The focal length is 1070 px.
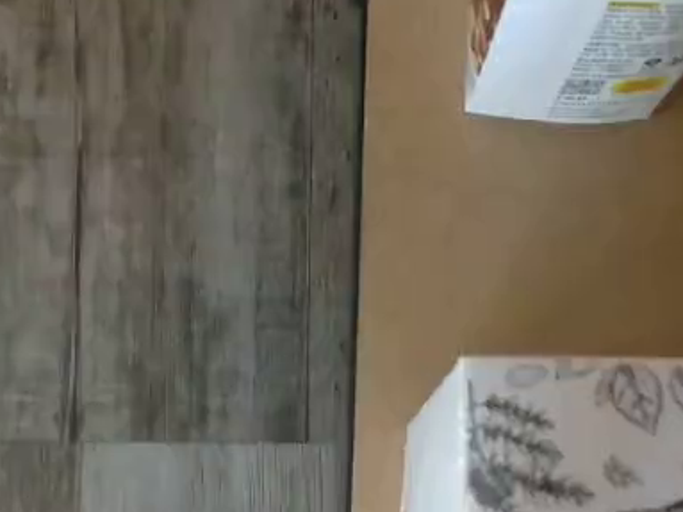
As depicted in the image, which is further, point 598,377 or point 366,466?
point 366,466

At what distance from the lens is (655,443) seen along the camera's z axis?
0.456 feet

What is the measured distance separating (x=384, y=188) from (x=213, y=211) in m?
0.097

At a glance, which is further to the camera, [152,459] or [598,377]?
[152,459]

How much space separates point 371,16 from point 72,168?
13.6 cm

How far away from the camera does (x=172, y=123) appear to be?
420 millimetres

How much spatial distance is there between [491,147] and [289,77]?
113 mm

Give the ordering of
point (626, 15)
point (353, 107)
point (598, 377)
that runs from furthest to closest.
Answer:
point (353, 107)
point (626, 15)
point (598, 377)

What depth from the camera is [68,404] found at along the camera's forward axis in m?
0.397

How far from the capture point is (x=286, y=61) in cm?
42.5

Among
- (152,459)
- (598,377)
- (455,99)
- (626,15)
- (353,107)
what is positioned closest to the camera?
(598,377)

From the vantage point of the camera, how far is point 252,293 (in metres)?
0.406

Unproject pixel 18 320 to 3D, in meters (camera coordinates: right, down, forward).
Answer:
(-0.119, 0.024, 0.404)

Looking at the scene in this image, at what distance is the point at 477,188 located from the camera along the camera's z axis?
0.337 meters

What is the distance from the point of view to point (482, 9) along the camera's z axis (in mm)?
291

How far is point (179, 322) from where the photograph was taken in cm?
40.4

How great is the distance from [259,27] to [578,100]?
15.6cm

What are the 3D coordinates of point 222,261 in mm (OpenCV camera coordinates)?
(-45, 2, 409)

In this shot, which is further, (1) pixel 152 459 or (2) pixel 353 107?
(2) pixel 353 107

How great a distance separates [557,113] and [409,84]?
0.048 m

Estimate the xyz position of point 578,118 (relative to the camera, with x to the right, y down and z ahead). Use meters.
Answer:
(0.073, -0.042, 0.334)

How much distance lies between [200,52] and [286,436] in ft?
0.497

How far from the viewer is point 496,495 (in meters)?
0.139
